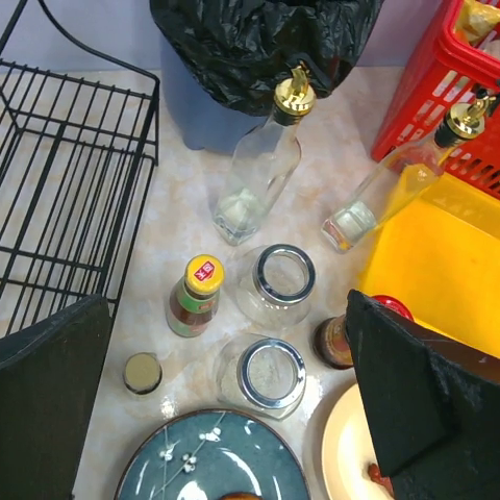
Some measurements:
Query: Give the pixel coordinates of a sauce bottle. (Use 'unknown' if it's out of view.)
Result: (195, 297)
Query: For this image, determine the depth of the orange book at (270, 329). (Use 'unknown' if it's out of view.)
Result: unknown
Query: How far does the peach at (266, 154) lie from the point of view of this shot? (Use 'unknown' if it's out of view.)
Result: unknown
